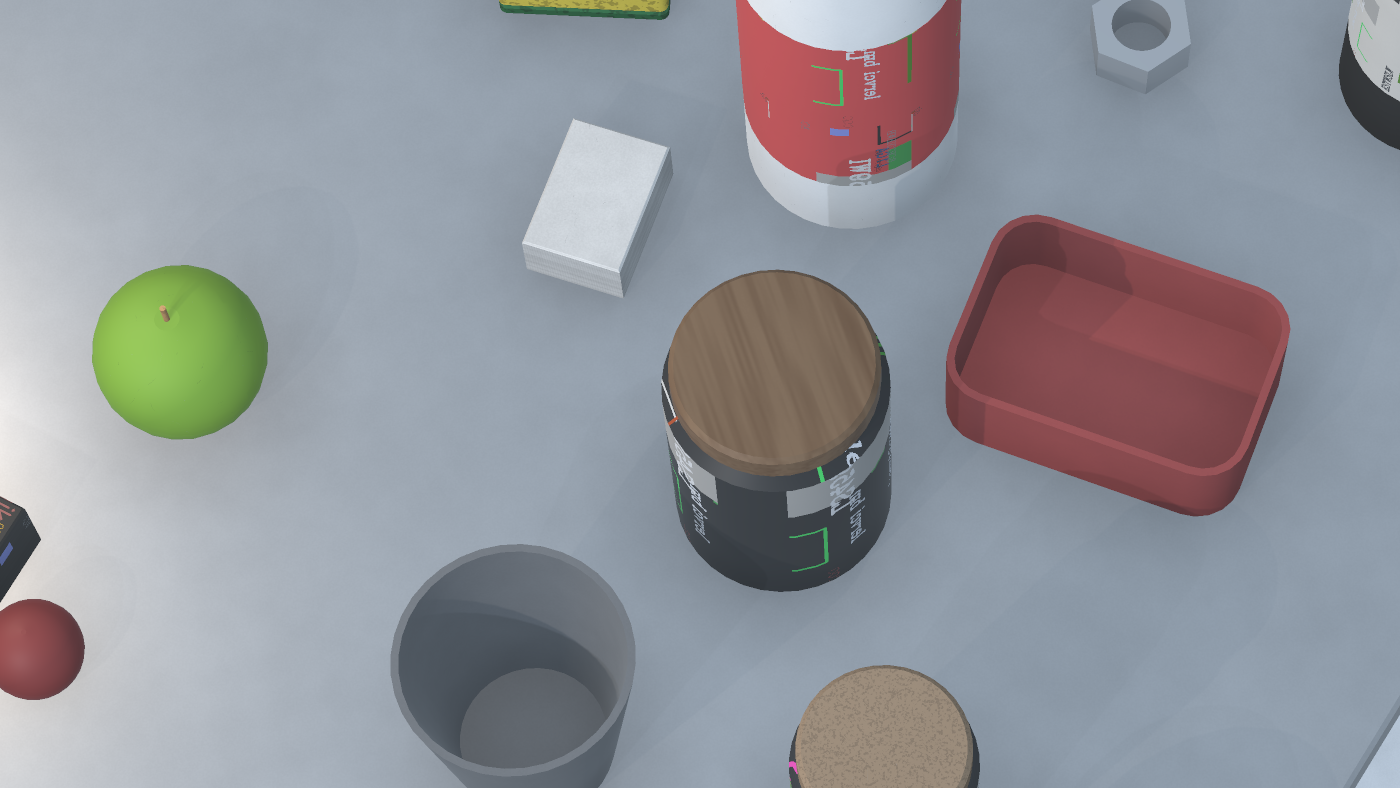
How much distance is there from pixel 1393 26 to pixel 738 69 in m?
0.280

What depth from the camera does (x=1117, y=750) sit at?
5.184 feet

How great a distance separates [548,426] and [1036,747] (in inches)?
9.38

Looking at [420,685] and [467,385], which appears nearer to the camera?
[420,685]

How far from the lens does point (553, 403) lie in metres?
1.650

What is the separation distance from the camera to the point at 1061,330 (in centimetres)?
164.9

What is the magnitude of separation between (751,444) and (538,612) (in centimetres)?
12.3

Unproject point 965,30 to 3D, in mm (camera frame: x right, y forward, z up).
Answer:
(112, 1709, 153)

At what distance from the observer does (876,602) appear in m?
1.609

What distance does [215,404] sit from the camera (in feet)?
5.277

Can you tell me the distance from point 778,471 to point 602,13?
11.62 inches

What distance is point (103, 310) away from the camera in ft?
5.325

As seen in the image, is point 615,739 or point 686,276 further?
point 686,276

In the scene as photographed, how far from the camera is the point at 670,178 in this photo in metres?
1.684

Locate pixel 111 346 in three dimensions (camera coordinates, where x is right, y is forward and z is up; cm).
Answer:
(-23.3, 160.6, 1.9)

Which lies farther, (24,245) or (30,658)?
(24,245)

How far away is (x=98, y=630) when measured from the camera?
161.9 centimetres
